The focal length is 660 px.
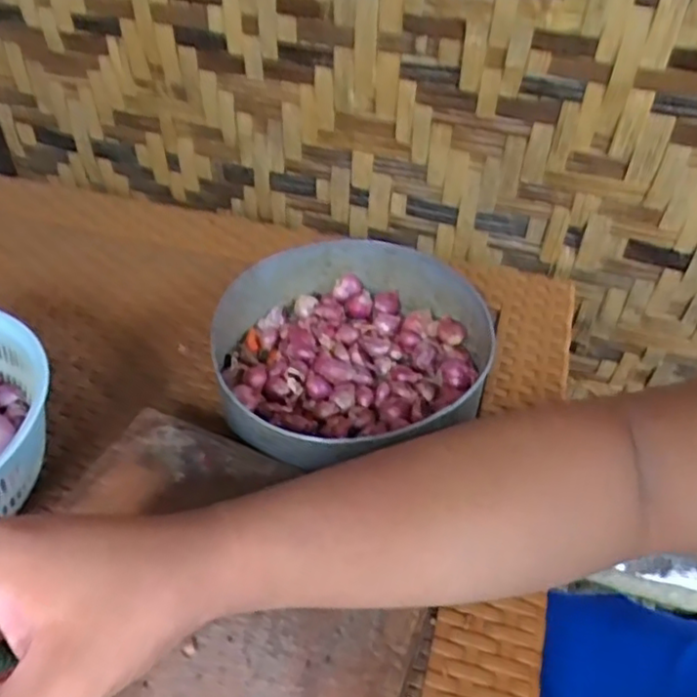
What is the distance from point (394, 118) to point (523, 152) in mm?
139

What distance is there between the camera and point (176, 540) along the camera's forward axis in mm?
276

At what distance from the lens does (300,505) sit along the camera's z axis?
30.7 cm

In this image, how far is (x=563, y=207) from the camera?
70.1 centimetres

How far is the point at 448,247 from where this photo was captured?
0.784 metres

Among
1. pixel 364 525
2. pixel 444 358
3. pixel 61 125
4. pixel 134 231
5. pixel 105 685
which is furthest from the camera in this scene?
pixel 61 125

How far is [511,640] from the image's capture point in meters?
0.373

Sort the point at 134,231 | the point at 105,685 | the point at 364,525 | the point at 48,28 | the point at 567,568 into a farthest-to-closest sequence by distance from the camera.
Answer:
the point at 48,28 → the point at 134,231 → the point at 567,568 → the point at 364,525 → the point at 105,685

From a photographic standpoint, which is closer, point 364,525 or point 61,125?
point 364,525

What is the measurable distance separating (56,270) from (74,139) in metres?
0.331

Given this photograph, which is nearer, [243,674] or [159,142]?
[243,674]

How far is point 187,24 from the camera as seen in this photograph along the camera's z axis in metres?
0.698

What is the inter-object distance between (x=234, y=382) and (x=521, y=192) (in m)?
0.399

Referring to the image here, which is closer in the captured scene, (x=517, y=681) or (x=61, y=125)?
(x=517, y=681)

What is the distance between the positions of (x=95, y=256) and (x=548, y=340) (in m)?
0.422

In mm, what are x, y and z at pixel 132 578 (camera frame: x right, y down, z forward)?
(-83, 89, 256)

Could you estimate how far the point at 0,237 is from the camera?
0.644 meters

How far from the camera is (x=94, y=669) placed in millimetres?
239

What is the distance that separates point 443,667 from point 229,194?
0.634m

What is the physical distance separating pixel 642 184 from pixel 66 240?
0.564 meters

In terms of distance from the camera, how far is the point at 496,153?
2.266ft

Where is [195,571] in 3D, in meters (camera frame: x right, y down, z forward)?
(-0.062, 0.090, 0.269)

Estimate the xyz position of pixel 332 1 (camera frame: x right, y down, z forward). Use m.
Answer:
(-0.015, -0.332, 0.637)
